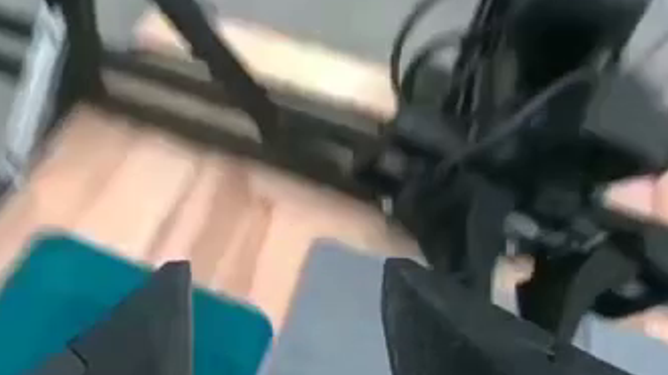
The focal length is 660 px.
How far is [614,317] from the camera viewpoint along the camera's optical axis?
1.312 feet

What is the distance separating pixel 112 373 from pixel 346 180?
1.750 ft

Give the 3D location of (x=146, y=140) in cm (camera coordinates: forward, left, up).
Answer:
(60.4, 17.8, 4.5)

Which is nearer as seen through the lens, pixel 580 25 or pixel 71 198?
pixel 580 25

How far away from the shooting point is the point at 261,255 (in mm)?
549

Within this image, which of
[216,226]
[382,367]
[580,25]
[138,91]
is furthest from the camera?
[138,91]

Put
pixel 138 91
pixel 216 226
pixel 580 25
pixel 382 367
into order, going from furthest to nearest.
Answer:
pixel 138 91 > pixel 216 226 > pixel 382 367 > pixel 580 25

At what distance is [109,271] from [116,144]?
0.530 ft

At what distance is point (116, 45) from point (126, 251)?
9.49 inches

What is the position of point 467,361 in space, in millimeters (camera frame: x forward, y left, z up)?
(79, -15, -20)

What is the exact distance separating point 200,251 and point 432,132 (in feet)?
0.88

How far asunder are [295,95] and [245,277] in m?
0.22

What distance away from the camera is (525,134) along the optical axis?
34.6cm

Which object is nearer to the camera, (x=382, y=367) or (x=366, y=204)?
(x=382, y=367)

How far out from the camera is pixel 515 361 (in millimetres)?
74

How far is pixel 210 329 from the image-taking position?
1.624ft

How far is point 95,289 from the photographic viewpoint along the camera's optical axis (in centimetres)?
47.4

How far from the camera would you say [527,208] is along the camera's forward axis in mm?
348

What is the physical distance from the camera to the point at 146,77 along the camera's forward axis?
62.9 cm

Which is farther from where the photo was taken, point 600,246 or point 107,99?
point 107,99

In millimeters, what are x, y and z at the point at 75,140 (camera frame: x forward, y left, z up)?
(587, 243, 45)

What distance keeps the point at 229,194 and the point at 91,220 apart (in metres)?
0.12

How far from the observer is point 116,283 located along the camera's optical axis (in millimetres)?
473
